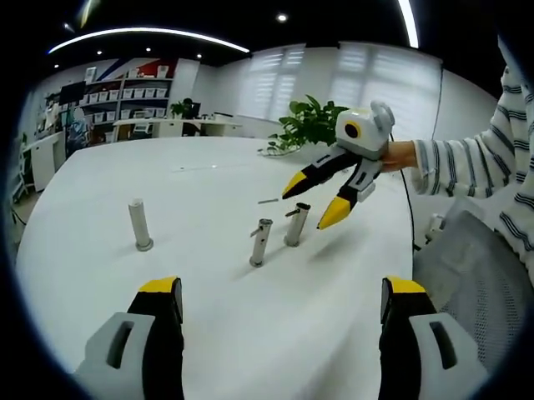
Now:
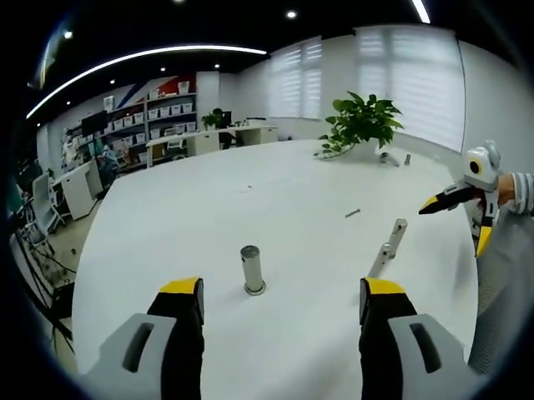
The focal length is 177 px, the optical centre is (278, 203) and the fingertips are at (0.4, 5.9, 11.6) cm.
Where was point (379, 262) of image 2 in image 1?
[258, 240]
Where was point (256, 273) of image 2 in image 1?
[142, 228]
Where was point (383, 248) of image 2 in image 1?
[260, 223]
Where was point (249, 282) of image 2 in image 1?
[138, 239]
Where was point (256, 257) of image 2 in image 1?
[140, 208]
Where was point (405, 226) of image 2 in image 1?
[307, 211]
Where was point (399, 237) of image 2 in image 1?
[300, 224]
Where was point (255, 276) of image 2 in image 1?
[142, 232]
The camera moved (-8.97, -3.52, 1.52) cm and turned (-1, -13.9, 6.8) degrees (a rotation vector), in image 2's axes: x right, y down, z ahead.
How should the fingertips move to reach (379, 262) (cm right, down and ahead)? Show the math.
Match in image 1: (258, 240)
Lens distortion: too large to triangulate
Depth ~ 17.6 cm
Right of the camera ~ 11.8 cm
Down from the camera ~ 6.9 cm
Offset = (right, down, depth) - fingertips = (11.8, 6.9, 17.6) - (0.4, 5.9, 11.6) = (11.4, 1.0, 6.0) cm
Would closing now pinch that exact spot? no
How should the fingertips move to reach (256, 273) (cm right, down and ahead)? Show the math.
Match in image 1: (142, 228)
Lens distortion: too large to triangulate
Depth ~ 18.0 cm
Right of the camera ~ -2.4 cm
Down from the camera ~ 7.6 cm
Offset = (right, down, depth) - fingertips = (-2.4, 7.6, 18.0) - (0.4, 5.9, 11.6) = (-2.8, 1.7, 6.4) cm
Would closing now pinch that exact spot? no
